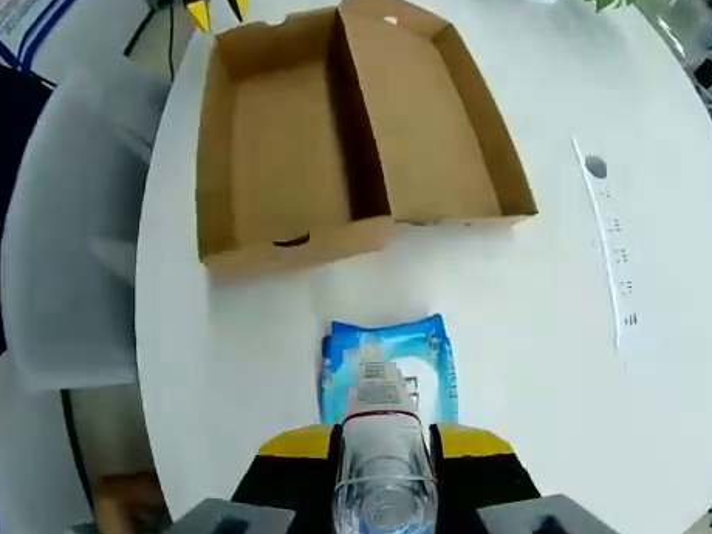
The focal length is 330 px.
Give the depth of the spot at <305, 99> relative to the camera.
It's 0.362m away.
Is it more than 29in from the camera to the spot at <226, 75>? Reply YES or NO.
NO.
